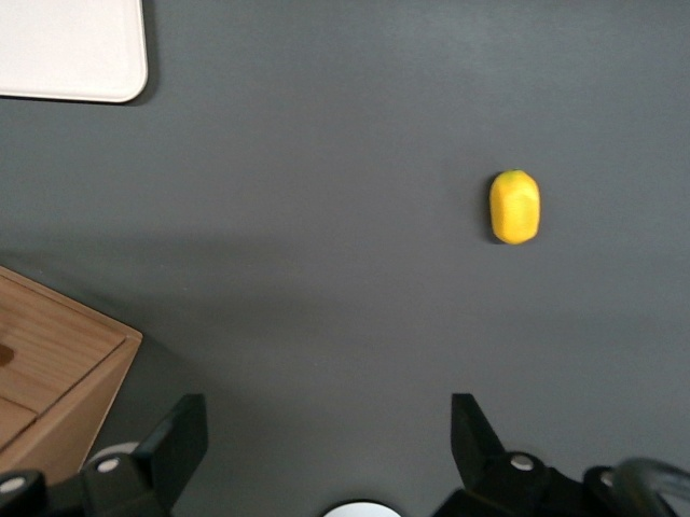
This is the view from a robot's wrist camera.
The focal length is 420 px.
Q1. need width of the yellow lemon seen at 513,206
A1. Something like 0.053 m.

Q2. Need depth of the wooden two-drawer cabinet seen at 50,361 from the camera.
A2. 0.412 m from the camera.

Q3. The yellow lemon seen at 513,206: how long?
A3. Somewhere around 0.080 m.

